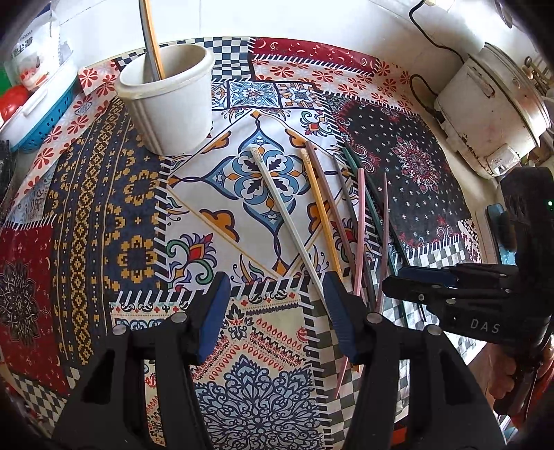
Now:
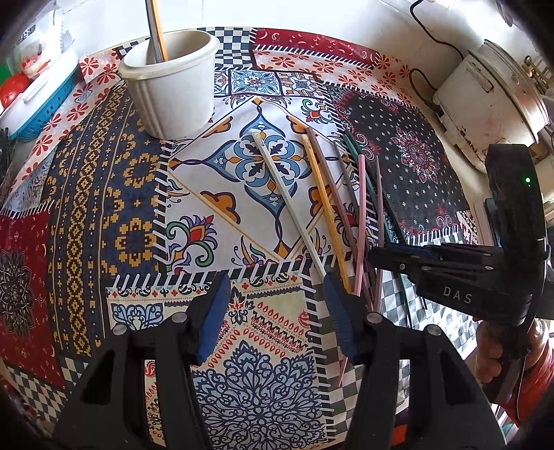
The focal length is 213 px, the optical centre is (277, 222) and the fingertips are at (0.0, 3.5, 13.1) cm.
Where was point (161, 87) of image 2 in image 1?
[157, 106]
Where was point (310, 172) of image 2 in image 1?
[309, 187]
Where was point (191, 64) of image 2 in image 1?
[187, 81]
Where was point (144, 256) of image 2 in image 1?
[146, 273]
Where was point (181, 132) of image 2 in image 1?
[180, 149]
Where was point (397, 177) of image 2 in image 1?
[397, 189]
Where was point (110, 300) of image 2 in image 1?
[114, 315]
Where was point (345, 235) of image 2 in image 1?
[344, 251]
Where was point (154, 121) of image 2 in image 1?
[152, 138]
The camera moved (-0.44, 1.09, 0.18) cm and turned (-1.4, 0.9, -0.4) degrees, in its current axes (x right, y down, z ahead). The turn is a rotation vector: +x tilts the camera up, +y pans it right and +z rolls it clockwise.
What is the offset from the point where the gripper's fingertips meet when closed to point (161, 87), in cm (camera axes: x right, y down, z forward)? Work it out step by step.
In image 1: (157, 106)
Lens distortion: too large to triangulate
Depth by eye ≈ 12.4 cm
Right of the camera ≈ -9.1 cm
Down from the camera ≈ -10.6 cm
Offset = (right, down, depth) − fingertips = (-9.1, -10.6, 12.4) − (0.0, 3.5, 13.1) = (-9.1, -14.1, -0.7) cm
Between the fingers? no
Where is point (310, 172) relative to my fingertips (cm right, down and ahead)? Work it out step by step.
In image 1: (309, 187)
Lens distortion: too large to triangulate
Depth by eye ≈ 21.0 cm
Right of the camera ≈ 3.3 cm
Down from the camera ≈ -5.1 cm
Offset = (right, down, depth) − fingertips = (3.3, -5.1, 21.0) − (0.0, 3.5, 13.1) = (3.3, -8.6, 7.9) cm
Between the fingers? no
